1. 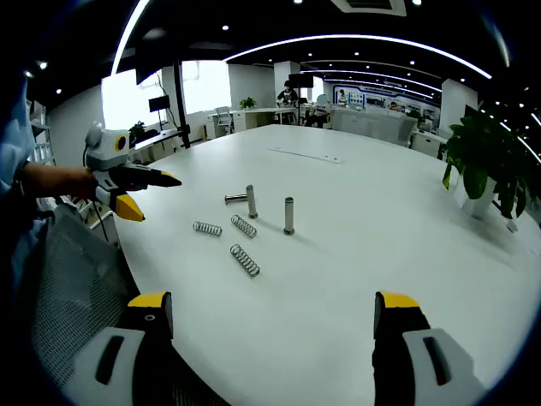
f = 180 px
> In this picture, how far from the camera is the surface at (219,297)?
Around 18.0 centimeters.
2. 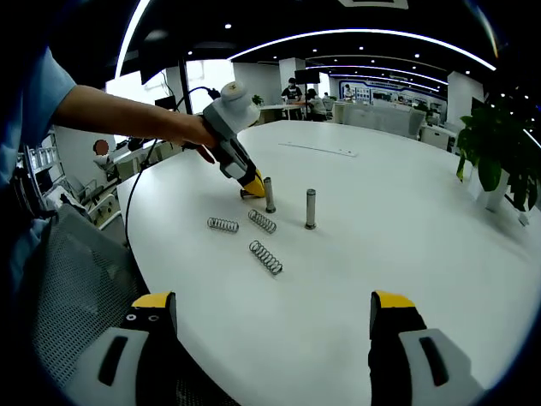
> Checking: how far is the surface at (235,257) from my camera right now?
Around 21.9 centimeters.
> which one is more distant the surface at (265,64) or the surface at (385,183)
The surface at (265,64).
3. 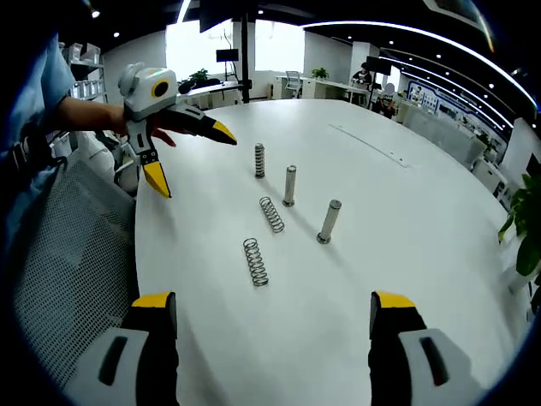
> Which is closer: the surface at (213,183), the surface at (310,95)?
The surface at (213,183).
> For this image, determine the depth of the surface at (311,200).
Around 25.9 centimeters.
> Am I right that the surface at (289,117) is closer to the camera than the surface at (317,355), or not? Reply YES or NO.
NO.
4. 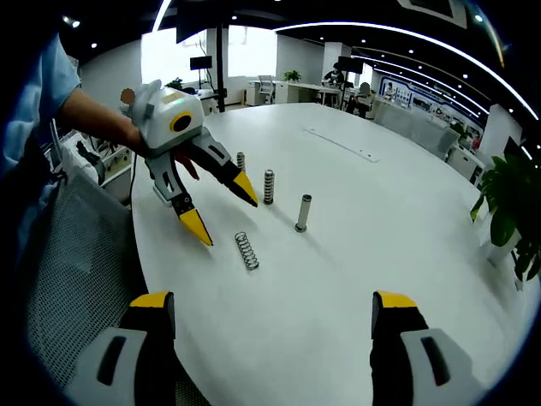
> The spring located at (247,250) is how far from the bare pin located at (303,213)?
Around 8.7 centimeters.
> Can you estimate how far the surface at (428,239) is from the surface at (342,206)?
Around 18.8 centimeters.
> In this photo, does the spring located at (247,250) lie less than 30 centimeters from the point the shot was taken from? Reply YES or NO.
YES.
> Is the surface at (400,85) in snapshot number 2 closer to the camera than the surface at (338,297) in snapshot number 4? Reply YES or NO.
NO.
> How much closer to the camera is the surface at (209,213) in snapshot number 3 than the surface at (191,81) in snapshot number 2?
332.0 centimeters.
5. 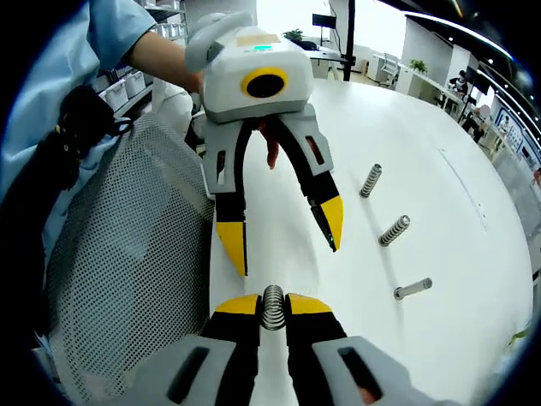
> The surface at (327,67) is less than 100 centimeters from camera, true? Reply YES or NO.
NO.
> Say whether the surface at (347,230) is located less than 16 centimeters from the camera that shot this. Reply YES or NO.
NO.
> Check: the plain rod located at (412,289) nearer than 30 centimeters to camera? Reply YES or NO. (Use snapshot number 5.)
YES.
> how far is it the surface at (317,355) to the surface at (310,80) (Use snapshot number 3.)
Around 413.1 centimeters.
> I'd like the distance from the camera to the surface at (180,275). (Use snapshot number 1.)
Around 20.6 centimeters.
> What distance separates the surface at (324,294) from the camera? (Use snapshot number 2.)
Around 16.2 centimeters.
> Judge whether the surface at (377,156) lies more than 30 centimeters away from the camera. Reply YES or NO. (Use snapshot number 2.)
YES.
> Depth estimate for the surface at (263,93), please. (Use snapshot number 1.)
Around 536.7 centimeters.
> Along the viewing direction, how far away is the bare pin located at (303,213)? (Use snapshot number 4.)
Around 23.3 centimeters.
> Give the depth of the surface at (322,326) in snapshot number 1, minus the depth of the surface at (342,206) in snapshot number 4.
-15.1 centimeters.
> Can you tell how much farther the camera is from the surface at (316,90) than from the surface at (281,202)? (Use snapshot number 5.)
Around 26.5 centimeters.
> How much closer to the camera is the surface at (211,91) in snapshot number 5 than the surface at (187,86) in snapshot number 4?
321.2 centimeters.
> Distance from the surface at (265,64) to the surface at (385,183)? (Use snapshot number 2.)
Around 641.7 centimeters.
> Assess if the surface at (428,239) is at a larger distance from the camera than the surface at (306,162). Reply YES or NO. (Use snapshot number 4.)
NO.
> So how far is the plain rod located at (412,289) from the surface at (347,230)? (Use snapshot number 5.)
Around 11.4 centimeters.
